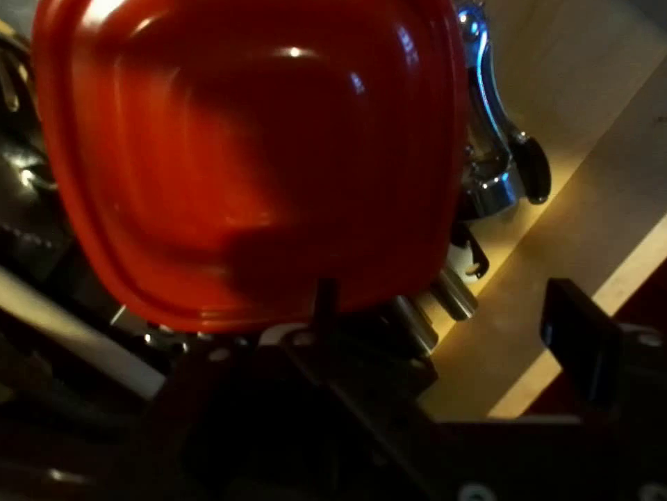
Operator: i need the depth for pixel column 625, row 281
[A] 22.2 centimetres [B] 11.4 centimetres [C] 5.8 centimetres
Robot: A
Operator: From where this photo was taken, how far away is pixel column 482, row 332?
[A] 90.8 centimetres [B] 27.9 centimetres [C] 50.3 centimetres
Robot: B
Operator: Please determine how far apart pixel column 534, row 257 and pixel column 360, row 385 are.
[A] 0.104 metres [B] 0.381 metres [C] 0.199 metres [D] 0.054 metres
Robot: C
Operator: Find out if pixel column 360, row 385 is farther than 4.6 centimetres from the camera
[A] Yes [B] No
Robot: A
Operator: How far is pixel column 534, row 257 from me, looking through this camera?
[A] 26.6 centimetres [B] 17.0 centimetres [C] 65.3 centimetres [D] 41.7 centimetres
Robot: A
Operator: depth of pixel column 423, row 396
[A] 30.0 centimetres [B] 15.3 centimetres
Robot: A
